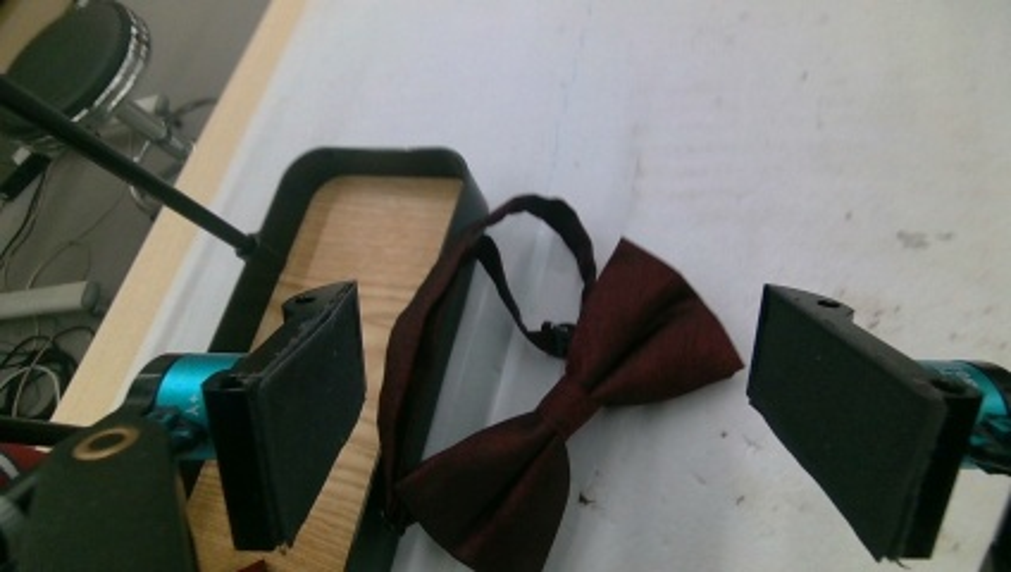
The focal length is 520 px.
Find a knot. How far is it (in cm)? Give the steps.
Position in the image: (566, 408)
Opposite edges: (550, 390), (582, 422)
Apparent size = √((582 − 550)² + (422 − 390)²) = 45 px
Actual size ≈ 1.4 cm
Distance from the camera = focal length × actual size / apparent size = 520 × 1.4 / 45 = 16.2 cm
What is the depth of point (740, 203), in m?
0.206
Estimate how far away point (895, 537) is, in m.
0.066
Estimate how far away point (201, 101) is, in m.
1.414
